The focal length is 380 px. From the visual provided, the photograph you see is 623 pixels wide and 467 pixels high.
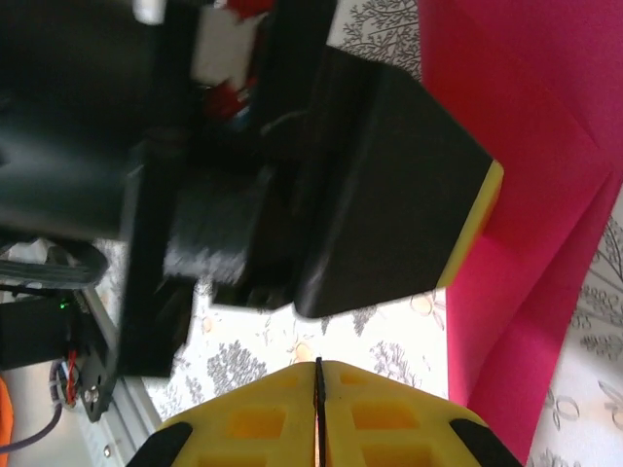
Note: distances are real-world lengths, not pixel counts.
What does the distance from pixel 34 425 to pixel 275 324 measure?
541 mm

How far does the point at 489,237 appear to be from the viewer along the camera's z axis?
121 millimetres

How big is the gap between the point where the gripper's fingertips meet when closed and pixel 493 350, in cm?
6.3

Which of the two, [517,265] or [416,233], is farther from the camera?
[517,265]

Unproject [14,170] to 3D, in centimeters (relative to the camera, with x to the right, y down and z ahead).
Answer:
(-5.2, -1.1, 6.5)

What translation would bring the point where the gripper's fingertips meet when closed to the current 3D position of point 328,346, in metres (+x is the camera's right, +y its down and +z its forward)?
(0.005, 0.015, 0.077)

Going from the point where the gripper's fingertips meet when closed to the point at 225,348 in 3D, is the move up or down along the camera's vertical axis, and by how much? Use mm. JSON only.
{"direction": "down", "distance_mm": 32}

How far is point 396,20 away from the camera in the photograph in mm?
145

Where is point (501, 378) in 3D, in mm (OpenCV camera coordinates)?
(60, 47, 121)

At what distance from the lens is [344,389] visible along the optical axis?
0.07 meters

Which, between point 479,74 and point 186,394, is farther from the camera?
point 186,394

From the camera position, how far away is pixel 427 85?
134 millimetres

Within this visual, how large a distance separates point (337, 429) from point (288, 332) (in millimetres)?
129

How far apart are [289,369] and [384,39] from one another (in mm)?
129

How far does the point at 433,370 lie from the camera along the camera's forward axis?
0.14 metres

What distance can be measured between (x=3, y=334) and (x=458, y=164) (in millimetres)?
401

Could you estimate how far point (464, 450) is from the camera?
2.13 inches

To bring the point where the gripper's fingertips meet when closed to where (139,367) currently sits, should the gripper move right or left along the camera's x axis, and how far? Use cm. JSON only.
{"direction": "left", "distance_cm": 2.9}

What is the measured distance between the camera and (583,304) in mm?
108

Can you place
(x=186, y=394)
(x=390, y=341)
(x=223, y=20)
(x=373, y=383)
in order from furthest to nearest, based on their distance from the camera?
(x=186, y=394), (x=390, y=341), (x=373, y=383), (x=223, y=20)

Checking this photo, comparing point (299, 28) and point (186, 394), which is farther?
point (186, 394)

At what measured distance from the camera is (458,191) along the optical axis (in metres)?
0.09

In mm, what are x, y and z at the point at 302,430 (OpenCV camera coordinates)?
(-2, 32, 60)

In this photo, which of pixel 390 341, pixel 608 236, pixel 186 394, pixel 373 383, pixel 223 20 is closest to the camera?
pixel 223 20

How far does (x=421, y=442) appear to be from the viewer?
0.06 metres

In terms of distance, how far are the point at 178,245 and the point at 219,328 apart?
184mm

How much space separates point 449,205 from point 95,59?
0.07 m
